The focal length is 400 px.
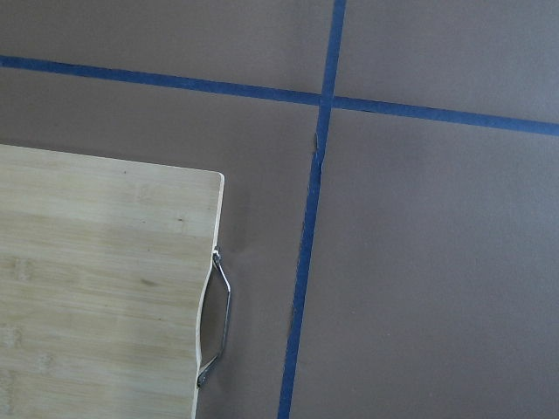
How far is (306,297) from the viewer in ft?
1.157

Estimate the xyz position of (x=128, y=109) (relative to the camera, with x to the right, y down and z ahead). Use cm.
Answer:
(-13.4, -8.7, 35.7)

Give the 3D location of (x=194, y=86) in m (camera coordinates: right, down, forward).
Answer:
(-0.076, -0.107, 0.356)

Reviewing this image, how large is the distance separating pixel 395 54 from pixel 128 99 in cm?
23.8

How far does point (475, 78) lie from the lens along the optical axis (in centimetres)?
35.2

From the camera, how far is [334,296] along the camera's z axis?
1.156ft

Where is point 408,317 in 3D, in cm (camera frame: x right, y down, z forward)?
(11.1, 9.5, 35.1)

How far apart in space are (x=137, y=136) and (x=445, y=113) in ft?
0.889

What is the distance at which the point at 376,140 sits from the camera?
1.159 feet

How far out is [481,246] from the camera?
351 millimetres

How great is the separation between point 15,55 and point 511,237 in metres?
0.467

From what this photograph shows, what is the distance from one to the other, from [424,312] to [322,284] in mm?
92

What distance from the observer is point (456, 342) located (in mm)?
350

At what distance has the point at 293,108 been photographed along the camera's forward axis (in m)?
0.355

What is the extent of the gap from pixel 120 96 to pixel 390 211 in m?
0.259

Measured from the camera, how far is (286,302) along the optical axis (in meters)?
0.353

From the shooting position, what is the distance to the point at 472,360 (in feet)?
1.149

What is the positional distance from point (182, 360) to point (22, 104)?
10.50 inches
